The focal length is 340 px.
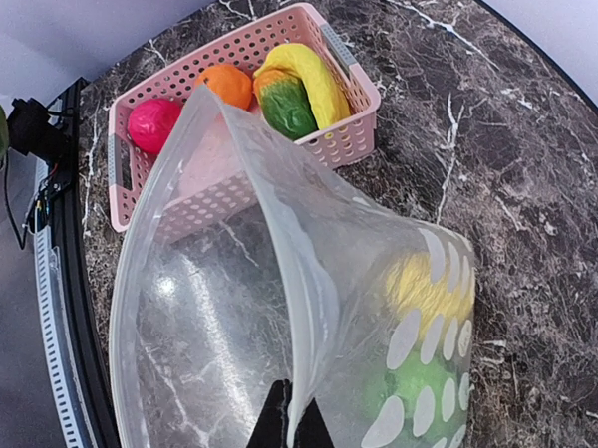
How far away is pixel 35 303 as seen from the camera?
0.426 meters

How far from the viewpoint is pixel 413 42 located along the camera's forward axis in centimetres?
40.4

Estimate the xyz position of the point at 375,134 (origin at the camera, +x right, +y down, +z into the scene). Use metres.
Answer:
(0.086, -0.100, 0.371)

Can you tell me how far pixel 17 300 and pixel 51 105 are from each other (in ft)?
1.510

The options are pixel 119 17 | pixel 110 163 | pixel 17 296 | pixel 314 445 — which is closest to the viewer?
pixel 314 445

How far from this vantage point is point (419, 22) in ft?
1.360

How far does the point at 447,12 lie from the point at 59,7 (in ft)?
2.290

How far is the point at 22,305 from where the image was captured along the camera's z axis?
43.3 centimetres

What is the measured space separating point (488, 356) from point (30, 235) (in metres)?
0.696

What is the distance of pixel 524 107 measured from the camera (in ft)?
1.092

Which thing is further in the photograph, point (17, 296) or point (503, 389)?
point (17, 296)

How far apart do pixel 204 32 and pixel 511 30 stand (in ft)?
1.658

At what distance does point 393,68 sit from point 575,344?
0.382 metres

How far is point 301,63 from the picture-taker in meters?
0.345

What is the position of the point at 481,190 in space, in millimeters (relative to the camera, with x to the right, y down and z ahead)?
(189, -34, 318)

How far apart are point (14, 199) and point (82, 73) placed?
318mm

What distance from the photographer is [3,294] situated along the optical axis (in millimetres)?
458

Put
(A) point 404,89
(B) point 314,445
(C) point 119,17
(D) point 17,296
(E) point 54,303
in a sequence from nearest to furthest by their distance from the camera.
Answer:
(B) point 314,445, (A) point 404,89, (E) point 54,303, (D) point 17,296, (C) point 119,17

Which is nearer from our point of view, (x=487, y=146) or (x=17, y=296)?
(x=487, y=146)

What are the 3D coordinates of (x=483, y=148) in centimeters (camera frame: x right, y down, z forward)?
(20.3, -8.2, 33.2)

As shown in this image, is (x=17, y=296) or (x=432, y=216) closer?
(x=432, y=216)

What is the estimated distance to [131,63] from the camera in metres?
0.563

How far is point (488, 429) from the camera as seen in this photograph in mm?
242
